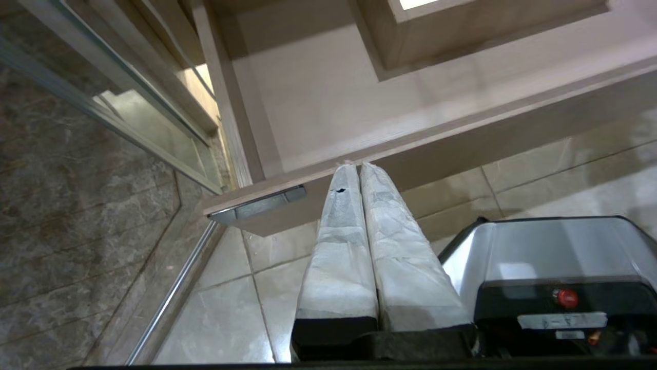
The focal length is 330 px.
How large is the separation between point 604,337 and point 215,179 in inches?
30.17

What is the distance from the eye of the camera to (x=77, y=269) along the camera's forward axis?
740 mm

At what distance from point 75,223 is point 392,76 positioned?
774 millimetres

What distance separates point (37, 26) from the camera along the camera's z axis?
1.074ft

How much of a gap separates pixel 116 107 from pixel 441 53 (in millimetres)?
506

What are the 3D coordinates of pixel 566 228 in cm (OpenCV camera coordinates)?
(37.4, 6.0, 51.2)

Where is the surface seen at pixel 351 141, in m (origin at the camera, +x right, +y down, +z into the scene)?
(0.040, -0.080, 0.544)

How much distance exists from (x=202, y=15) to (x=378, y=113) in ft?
0.979

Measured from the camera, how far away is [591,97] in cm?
34.6

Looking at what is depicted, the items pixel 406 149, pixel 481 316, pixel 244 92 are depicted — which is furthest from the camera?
pixel 244 92

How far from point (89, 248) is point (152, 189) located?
0.187 meters

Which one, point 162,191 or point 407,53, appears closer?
point 407,53

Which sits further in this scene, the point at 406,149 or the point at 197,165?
the point at 197,165

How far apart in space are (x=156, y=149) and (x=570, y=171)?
0.880m

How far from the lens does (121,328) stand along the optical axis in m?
0.706

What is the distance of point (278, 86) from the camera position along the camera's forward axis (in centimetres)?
56.6

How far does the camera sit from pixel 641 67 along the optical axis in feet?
1.091

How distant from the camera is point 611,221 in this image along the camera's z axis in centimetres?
51.3

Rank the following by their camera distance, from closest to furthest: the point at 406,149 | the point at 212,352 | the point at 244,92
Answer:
the point at 406,149 → the point at 244,92 → the point at 212,352

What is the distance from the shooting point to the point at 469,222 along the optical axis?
2.492ft

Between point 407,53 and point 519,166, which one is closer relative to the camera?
point 407,53

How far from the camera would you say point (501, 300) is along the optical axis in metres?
0.491

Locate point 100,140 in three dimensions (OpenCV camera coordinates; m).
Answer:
(-0.563, -0.124, 0.823)
